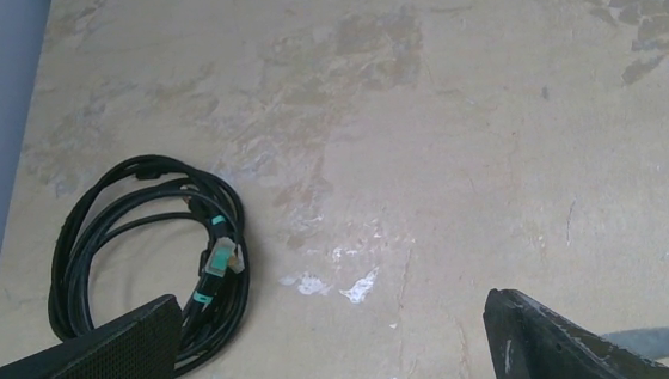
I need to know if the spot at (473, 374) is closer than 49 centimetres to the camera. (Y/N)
Y.
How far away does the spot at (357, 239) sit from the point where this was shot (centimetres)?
Around 36.4 centimetres.
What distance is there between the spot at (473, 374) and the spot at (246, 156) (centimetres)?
Around 24.2 centimetres.
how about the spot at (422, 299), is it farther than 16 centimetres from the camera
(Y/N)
Y.
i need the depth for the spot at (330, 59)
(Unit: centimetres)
Around 43.9 centimetres.
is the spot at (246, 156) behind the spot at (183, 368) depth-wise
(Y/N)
Y.
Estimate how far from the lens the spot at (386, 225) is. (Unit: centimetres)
Around 36.1 centimetres.
